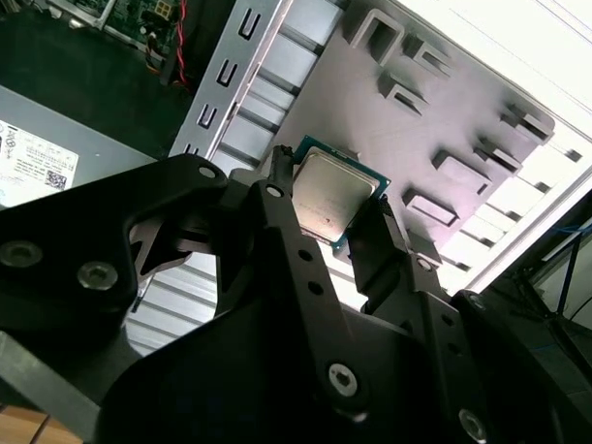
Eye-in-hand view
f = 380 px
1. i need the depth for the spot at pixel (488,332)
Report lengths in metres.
Around 0.103 m
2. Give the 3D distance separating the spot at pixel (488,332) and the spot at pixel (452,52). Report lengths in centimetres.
Around 27.9 cm
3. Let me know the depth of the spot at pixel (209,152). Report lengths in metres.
Around 0.186 m
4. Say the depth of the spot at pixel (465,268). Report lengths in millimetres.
Around 447 mm
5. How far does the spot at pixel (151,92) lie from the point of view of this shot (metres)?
Around 0.312 m
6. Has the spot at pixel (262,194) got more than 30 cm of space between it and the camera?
Nope
